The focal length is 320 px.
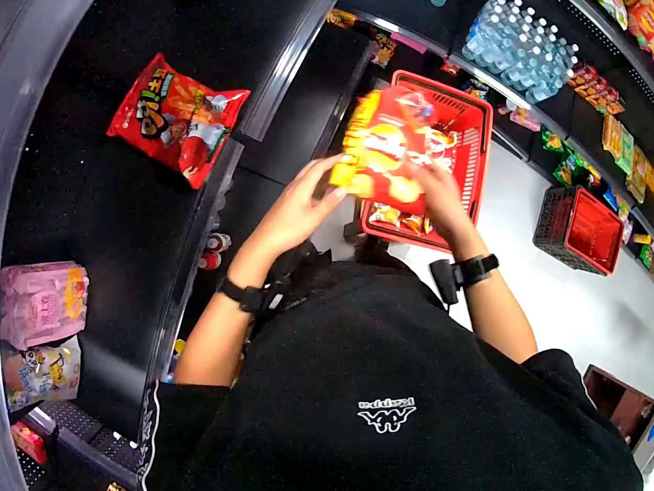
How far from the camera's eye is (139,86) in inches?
17.15

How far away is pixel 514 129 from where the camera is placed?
2.54 m

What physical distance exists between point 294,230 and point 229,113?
21.4cm

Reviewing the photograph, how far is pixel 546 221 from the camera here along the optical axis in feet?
4.75

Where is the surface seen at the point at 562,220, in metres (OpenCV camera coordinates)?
(1.209, -0.134, 1.314)

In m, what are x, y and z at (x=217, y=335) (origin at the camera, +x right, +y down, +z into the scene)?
(-0.136, 0.113, 0.374)

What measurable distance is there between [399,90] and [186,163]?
0.34 m

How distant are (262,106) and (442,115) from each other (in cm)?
69.3

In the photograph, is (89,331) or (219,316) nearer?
(219,316)

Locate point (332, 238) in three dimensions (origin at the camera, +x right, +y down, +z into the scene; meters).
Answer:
(0.026, -0.030, 1.448)

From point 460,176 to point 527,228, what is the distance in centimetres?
101.1

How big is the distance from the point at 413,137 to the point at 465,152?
542mm

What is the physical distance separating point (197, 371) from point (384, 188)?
14.24 inches

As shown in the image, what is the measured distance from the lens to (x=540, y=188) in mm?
1508

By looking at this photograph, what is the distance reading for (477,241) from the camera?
44.8 centimetres

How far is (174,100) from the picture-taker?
0.42 m

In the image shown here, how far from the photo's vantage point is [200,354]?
366mm

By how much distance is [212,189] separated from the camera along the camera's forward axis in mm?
505

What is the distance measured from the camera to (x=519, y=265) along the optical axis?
1.68m
